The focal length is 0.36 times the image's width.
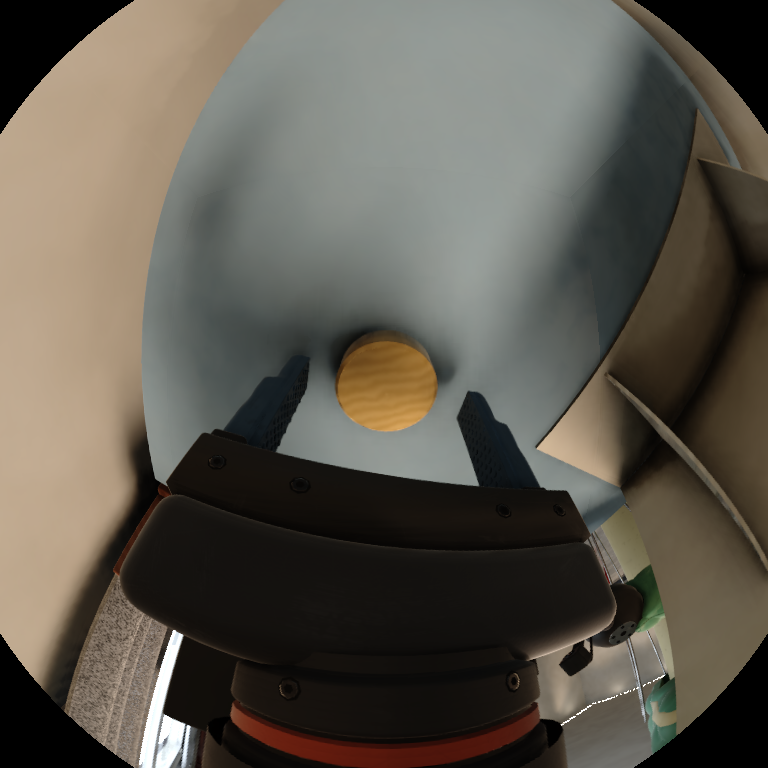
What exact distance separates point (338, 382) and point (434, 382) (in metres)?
0.053

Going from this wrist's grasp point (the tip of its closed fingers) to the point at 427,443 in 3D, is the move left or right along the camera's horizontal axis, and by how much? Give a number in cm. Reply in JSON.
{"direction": "right", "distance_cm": 3.0}

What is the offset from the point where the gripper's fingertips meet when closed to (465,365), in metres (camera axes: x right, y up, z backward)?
(0.050, 0.015, -0.018)

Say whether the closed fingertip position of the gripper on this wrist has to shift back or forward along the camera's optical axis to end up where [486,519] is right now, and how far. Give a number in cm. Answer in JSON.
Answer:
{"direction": "back", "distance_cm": 9.5}

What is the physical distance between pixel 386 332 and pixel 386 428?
2.24 inches

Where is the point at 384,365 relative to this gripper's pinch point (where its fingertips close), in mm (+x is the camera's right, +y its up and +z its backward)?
(-2, 13, 7)

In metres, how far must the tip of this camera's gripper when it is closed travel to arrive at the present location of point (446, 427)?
0.066

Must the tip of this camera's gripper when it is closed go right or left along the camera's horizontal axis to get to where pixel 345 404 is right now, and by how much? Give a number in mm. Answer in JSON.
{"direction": "left", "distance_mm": 24}

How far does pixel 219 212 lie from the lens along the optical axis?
0.407 feet

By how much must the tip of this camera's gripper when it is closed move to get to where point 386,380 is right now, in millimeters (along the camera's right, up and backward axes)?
(-1, 5, 3)

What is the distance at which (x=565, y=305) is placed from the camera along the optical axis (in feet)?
0.490

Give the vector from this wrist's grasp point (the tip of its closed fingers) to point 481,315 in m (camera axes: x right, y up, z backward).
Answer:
(0.057, 0.044, -0.003)

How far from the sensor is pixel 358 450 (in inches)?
8.07

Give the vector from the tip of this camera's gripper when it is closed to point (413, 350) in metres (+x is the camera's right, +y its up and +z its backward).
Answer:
(0.013, 0.020, 0.010)

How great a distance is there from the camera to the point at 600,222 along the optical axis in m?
0.120

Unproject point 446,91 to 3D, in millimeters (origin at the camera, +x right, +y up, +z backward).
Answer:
(35, 166, -90)

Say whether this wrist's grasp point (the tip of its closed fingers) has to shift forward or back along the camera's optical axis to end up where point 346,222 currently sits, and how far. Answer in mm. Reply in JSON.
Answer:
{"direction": "back", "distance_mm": 21}

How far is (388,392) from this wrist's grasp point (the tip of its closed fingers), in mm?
2

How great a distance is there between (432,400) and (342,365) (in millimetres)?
54

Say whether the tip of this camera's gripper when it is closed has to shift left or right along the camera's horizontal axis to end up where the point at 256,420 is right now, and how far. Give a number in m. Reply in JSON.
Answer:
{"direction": "left", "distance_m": 0.046}
